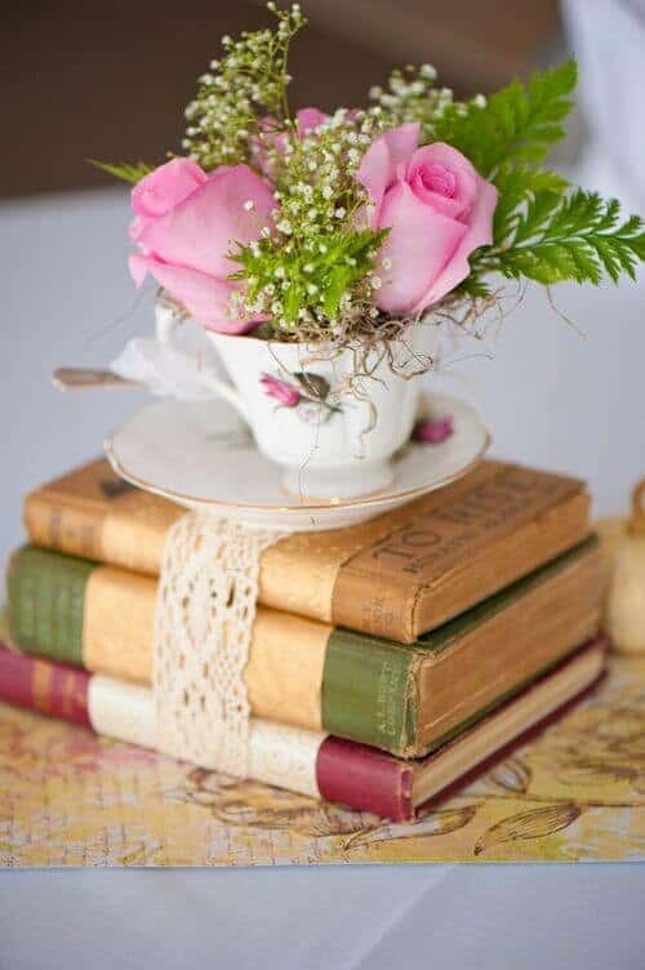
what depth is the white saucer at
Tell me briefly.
I'd estimate 32.3 inches.
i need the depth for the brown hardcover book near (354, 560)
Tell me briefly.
Roughly 30.8 inches.
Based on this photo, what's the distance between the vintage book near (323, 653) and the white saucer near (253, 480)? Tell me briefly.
Straight line: 3.2 inches.
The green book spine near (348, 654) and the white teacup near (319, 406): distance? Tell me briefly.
That's roughly 3.6 inches.
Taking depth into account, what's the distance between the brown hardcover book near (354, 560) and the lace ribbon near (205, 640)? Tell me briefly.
That's roughly 2.6 inches.
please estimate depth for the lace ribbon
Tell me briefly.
The depth is 31.5 inches.
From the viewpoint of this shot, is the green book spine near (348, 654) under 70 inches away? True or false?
True
